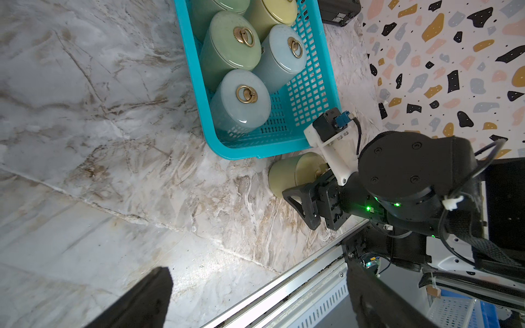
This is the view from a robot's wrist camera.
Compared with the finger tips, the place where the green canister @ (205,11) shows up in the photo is higher.
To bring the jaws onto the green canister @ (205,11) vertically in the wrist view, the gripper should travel 16.0 centimeters up.
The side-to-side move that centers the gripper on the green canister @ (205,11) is 7.9 centimeters to the left.
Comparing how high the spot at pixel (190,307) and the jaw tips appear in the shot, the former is lower.
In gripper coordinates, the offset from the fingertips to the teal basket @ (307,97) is 9.6 centimeters to the right, 4.3 centimeters up and 33.1 centimeters forward.
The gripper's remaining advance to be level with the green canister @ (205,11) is 27.5 centimeters.
